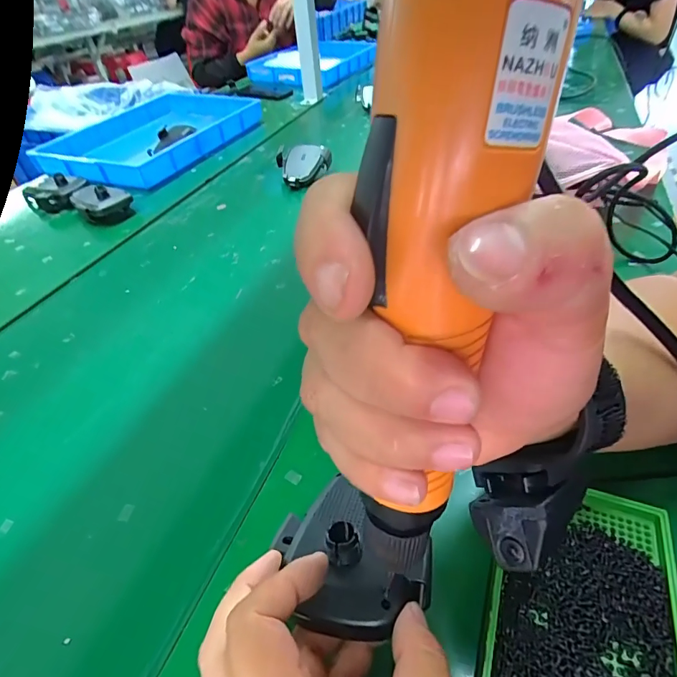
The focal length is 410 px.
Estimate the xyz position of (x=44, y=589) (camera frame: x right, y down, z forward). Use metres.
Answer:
(-0.219, 0.188, 0.311)

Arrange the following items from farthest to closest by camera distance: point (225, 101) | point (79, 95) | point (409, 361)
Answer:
point (79, 95), point (225, 101), point (409, 361)

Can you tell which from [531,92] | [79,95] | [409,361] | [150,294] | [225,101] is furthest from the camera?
[79,95]

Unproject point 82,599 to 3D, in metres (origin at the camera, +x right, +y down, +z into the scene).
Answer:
(-0.194, 0.198, 0.315)

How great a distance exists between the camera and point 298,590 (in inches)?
7.18

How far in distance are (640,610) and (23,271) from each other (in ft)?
2.385

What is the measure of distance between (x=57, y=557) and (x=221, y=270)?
0.351 m

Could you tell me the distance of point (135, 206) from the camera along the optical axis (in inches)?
26.98

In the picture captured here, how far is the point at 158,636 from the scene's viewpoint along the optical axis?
31.7 centimetres

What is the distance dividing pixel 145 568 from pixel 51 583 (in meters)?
0.064

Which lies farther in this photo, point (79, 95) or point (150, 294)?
point (79, 95)

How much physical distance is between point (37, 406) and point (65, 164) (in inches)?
21.52

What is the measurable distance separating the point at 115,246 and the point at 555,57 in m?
0.648

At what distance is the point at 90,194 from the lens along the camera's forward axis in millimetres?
639

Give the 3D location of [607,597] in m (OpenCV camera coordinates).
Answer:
(0.146, 0.139, 0.218)

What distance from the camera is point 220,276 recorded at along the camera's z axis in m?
0.537

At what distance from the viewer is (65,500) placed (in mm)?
347

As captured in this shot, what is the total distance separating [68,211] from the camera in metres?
0.683

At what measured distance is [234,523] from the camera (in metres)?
0.298

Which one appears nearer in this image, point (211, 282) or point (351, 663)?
point (351, 663)

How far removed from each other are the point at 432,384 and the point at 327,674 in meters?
0.173

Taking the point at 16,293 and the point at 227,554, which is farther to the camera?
the point at 16,293

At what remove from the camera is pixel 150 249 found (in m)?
0.589
